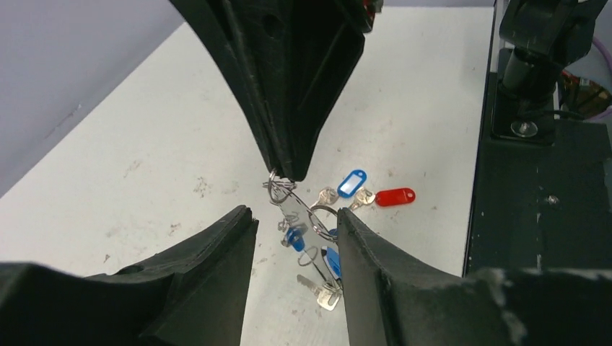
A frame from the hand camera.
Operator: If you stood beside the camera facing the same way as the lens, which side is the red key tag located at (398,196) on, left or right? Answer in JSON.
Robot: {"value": "right"}
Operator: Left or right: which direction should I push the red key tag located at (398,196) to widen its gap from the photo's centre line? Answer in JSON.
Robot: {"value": "right"}
